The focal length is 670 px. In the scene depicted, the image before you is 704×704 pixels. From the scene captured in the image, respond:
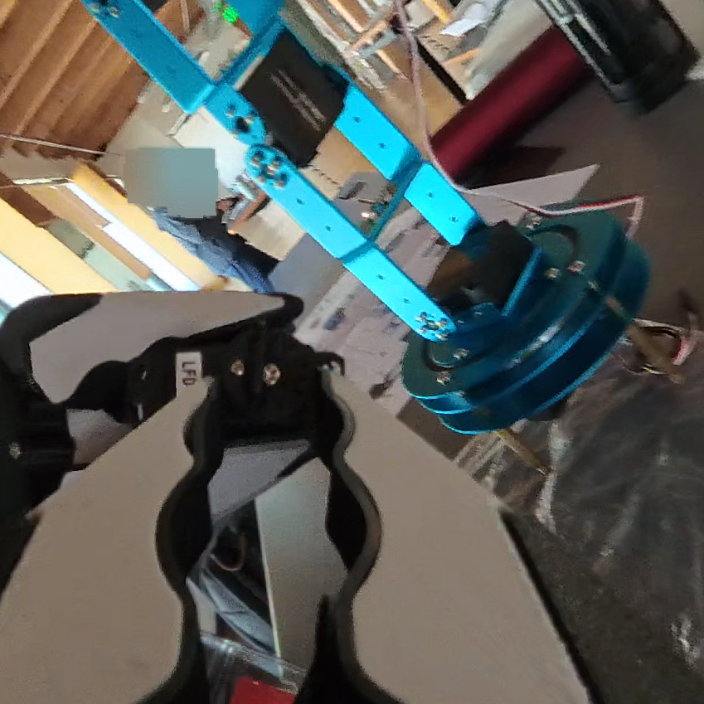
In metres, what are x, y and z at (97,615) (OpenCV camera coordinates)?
(-0.030, 0.031, 0.072)

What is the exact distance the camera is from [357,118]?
1.076 feet

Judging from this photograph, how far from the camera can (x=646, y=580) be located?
25.9 centimetres

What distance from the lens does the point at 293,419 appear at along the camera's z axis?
14.5 cm

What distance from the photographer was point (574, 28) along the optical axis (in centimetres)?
52.9

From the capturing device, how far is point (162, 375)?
0.173 m

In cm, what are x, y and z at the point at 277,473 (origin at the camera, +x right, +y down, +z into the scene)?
(-1.9, 3.1, 16.2)

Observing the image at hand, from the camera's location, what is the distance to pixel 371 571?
8.2 centimetres

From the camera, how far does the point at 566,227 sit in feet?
1.110

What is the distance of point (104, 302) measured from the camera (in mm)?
192

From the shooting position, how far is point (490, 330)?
32.2cm
